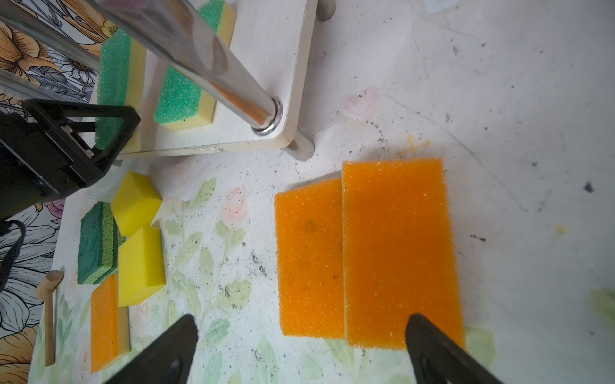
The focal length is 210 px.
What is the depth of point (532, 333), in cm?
12.3
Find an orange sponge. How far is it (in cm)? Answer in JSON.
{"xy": [399, 249], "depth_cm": 13.9}
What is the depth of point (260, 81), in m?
0.183
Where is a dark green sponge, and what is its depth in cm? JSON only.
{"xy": [94, 245], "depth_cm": 34.8}
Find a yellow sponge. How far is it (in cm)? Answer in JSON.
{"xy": [136, 202], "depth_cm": 32.6}
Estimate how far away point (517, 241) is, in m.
0.134
